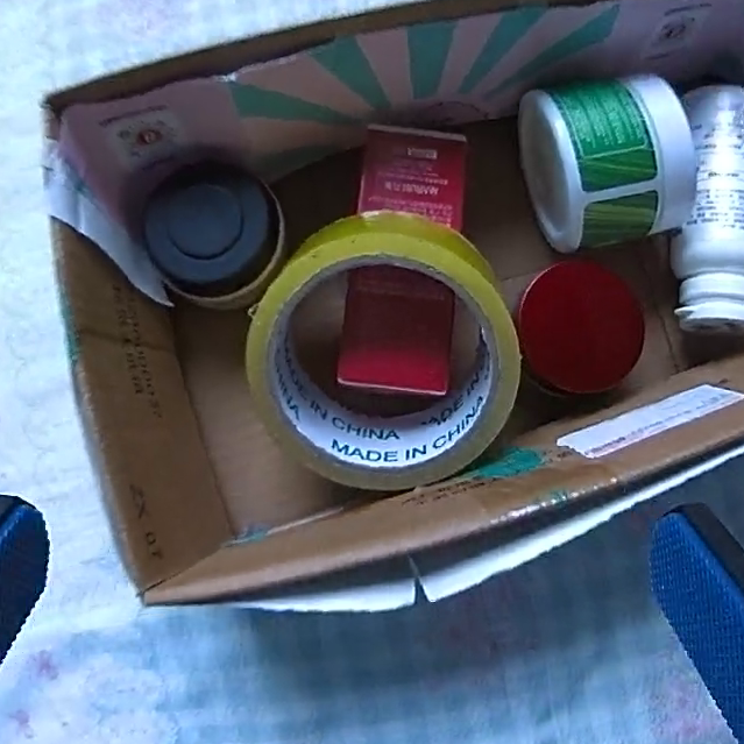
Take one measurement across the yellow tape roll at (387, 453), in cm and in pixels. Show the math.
Real span ≈ 9.2 cm
Edge pixels: (260, 406), (503, 301)
Span in the image = √((503 − 260)² + (406 − 301)²) = 265 px
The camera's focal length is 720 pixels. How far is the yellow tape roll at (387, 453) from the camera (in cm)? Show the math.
Distance = focal length × real span / span in the image = 720 × 9.2 / 265 = 25.0 cm
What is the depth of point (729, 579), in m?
0.085
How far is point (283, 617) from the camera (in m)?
0.281
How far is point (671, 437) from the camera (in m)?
0.213
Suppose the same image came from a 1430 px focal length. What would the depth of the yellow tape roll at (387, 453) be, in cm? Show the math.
Distance = focal length × real span / span in the image = 1430 × 9.2 / 265 = 49.6 cm
